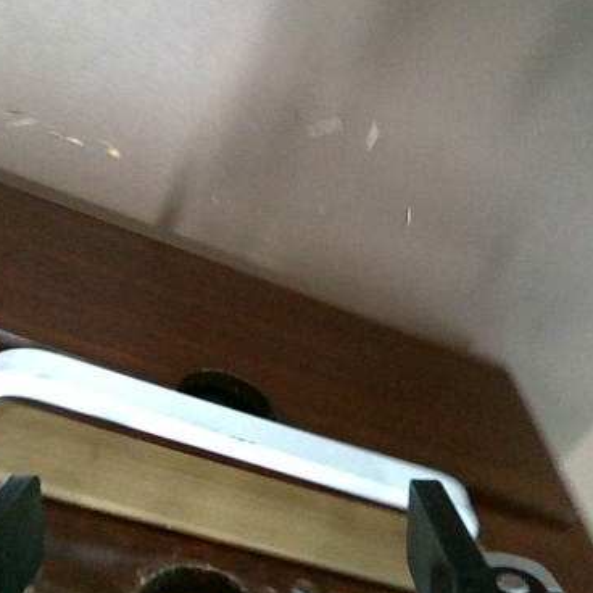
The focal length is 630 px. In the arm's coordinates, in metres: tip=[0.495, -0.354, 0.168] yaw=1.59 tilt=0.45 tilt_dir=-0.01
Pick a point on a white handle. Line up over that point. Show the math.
White handle: at (205, 421)
Spot straight below the gripper: (229, 452)
Error right in the image ≈ -0.007 m
Error up in the image ≈ 0.009 m
Image right, in the arm's axes = (cos(yaw), sin(yaw)) = (cos(1.59), sin(1.59)) = (-0.019, 1.000)
Image up, in the arm's axes = (-sin(yaw), cos(yaw)) = (-1.000, -0.019)
Move = error right × image right + error up × image up = -0.007 × (-0.019, 1.000) + 0.009 × (-1.000, -0.019) = (-0.009, -0.007) m
New position = tip + move = (0.495, -0.354) + (-0.009, -0.007) = (0.486, -0.361) m
Length of the move = √((-0.009)² + (-0.007)²) = 0.011 m
Lined up before moving (within 0.02 m)? 0.011 < 0.02, so yes
